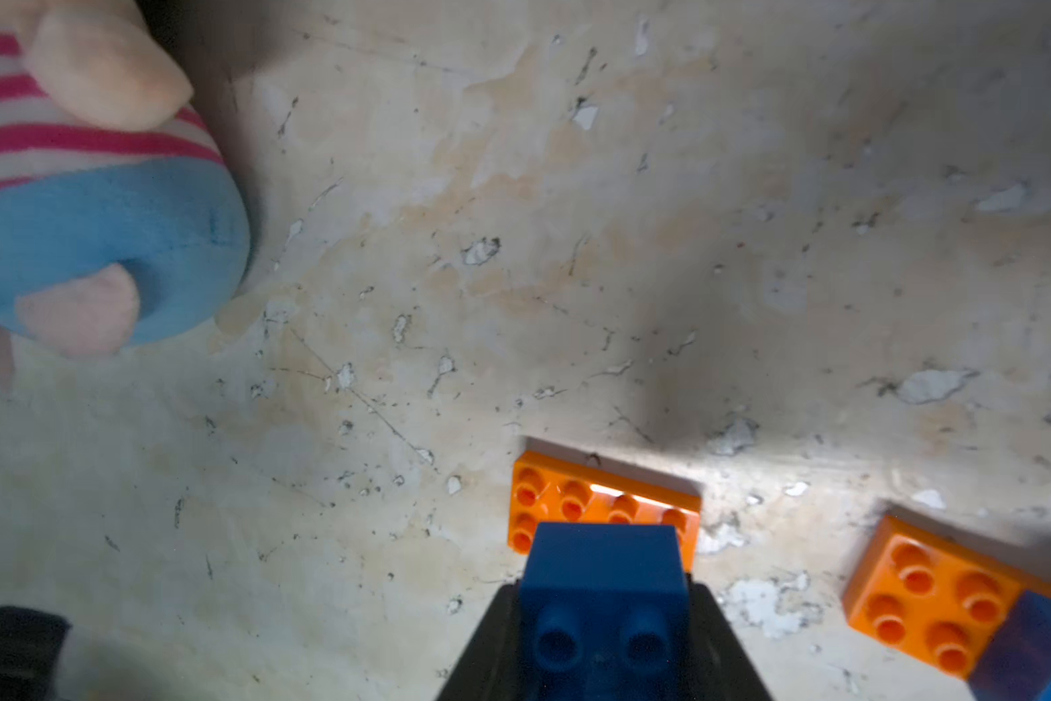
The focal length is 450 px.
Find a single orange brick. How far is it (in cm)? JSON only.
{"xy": [606, 499], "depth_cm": 14.5}
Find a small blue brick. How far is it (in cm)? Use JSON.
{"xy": [602, 622], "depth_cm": 7.9}
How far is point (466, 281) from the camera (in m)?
0.15
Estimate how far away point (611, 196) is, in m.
0.14
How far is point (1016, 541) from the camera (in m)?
0.12
